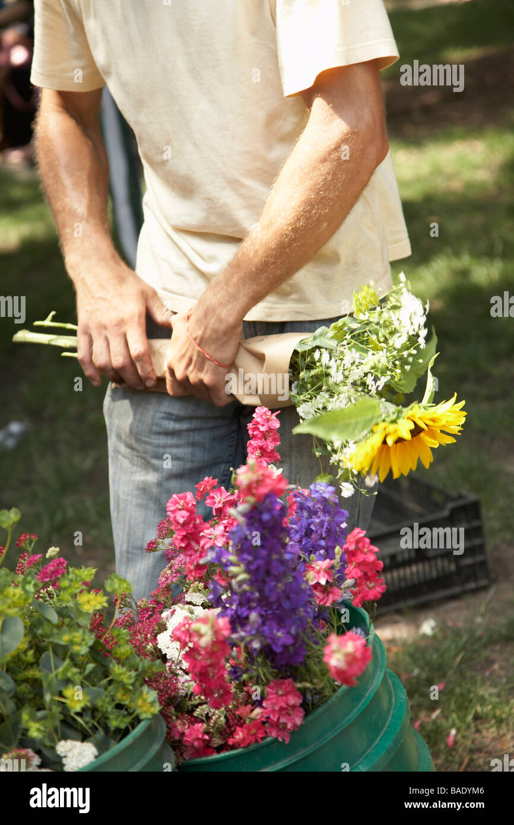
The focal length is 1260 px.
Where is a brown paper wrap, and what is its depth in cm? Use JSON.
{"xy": [248, 369], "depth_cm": 154.4}
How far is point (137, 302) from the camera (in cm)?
163.1
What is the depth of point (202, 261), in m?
1.62
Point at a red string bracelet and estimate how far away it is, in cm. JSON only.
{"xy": [200, 347], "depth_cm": 154.3}
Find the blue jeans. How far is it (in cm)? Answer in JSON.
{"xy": [187, 457], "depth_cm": 166.1}
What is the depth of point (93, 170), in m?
1.79
